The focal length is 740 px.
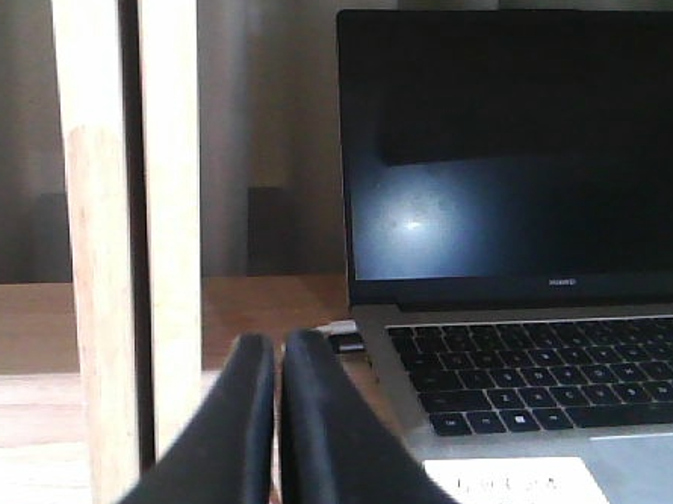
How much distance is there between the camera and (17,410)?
16.12 inches

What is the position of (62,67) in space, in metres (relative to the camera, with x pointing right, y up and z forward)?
(-0.070, 0.047, 0.185)

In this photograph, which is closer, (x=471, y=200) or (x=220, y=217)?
(x=471, y=200)

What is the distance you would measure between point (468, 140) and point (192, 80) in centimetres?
35.1

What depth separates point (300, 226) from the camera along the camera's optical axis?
2.063 feet

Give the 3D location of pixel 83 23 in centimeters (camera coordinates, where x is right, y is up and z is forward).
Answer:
(-6.4, 5.8, 18.3)

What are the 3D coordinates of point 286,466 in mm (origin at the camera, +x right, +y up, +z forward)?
(-7, -28, 100)

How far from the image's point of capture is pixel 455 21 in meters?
0.519

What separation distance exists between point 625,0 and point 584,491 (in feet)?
1.394

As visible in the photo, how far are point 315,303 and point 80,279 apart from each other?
0.340 m

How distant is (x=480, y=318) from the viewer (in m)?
0.489

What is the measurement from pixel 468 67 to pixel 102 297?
37.4 cm

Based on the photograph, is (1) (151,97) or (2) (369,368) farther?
(2) (369,368)

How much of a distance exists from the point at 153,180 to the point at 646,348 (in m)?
0.355

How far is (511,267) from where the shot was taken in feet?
1.730

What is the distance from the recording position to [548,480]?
1.167 ft

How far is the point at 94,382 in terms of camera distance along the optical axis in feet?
0.708

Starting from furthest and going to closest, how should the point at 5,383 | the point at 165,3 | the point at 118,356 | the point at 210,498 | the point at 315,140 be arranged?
the point at 315,140 → the point at 5,383 → the point at 118,356 → the point at 165,3 → the point at 210,498

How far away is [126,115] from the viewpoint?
19.5cm

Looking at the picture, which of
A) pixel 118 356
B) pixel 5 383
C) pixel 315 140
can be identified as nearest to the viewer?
pixel 118 356

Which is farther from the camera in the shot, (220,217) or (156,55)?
(220,217)

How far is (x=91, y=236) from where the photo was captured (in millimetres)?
203

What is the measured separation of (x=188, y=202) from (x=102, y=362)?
0.053 metres
